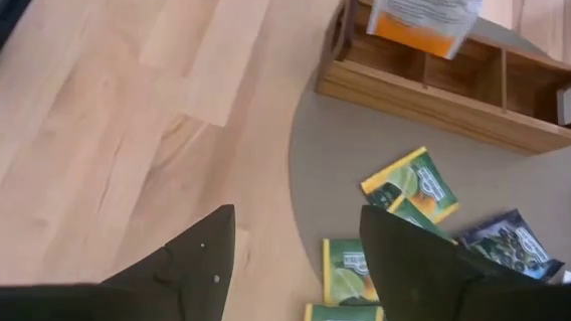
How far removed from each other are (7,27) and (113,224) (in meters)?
0.19

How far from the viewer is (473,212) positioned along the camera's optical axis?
0.31 meters

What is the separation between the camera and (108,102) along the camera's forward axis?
0.876ft

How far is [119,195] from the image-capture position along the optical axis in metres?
0.25

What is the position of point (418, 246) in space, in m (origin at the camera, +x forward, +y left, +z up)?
(0.076, -0.031, -0.020)

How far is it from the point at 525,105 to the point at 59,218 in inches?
17.66

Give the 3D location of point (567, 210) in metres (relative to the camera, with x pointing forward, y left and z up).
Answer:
(0.338, -0.283, -0.051)

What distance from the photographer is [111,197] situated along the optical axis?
24.8 centimetres

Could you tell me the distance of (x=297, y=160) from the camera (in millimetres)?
290

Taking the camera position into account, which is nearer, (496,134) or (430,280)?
(430,280)

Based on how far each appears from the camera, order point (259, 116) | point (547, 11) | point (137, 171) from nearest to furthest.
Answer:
1. point (137, 171)
2. point (259, 116)
3. point (547, 11)

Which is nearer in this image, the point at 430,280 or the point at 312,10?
the point at 430,280

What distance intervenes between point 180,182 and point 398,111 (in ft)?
0.69

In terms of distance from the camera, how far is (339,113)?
31.1cm

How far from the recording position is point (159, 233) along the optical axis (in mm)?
249

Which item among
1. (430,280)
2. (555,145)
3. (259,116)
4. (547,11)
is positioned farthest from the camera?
(547,11)

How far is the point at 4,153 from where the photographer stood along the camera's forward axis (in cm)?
23.9

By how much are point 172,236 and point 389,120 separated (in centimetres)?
22.4

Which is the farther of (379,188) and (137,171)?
(379,188)

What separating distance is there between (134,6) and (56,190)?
17.8cm

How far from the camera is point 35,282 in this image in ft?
0.73

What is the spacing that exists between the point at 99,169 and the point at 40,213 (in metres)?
0.05

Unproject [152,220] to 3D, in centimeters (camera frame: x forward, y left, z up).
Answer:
(25.0, 10.5, -4.7)
